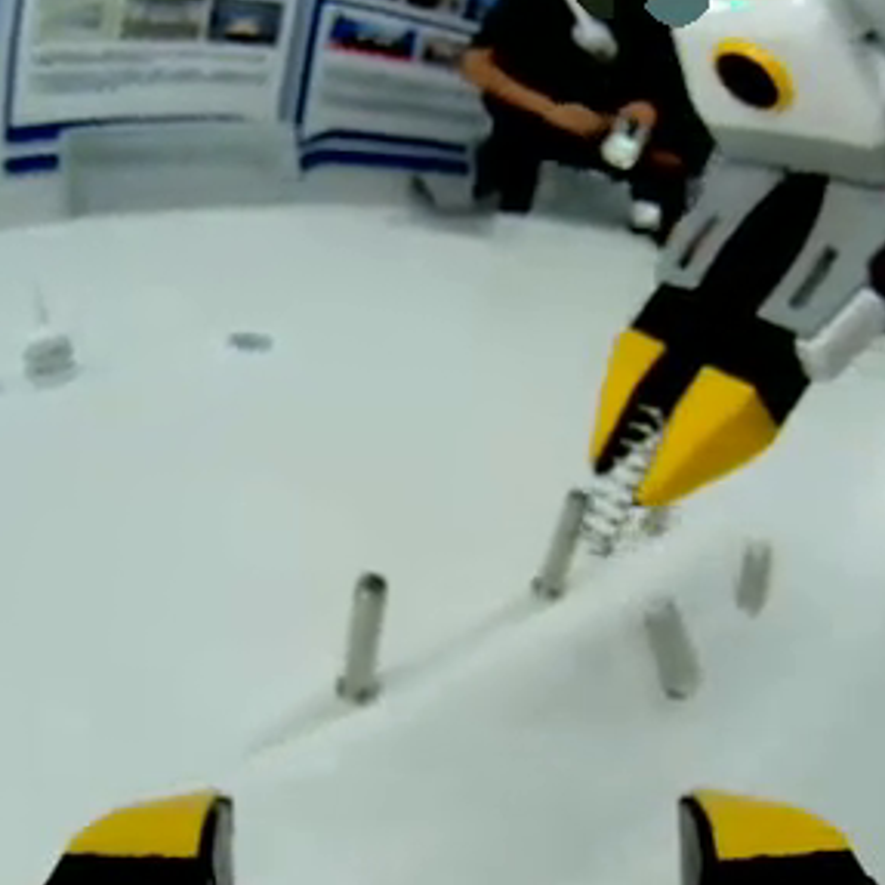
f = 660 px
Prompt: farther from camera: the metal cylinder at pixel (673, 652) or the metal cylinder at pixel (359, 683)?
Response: the metal cylinder at pixel (673, 652)

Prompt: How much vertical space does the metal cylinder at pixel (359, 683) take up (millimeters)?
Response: 58 millimetres

